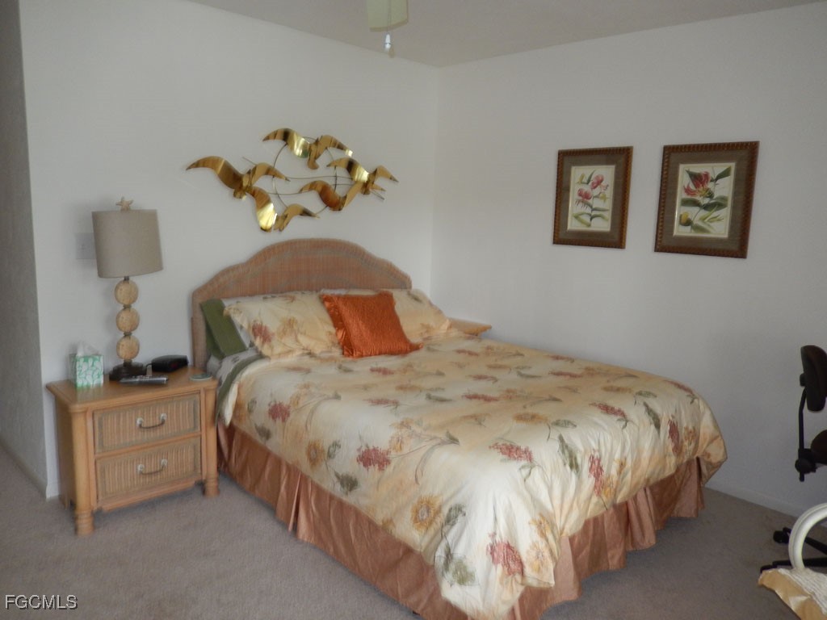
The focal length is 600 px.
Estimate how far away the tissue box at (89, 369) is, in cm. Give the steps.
Opposite edges: (86, 353), (86, 388)
Actual size: about 16.0 cm
Size in the image = 388 - 353 = 35 px
Depth = focal length * actual size / size in the image = 600 * 16.0 / 35 = 274.3 cm
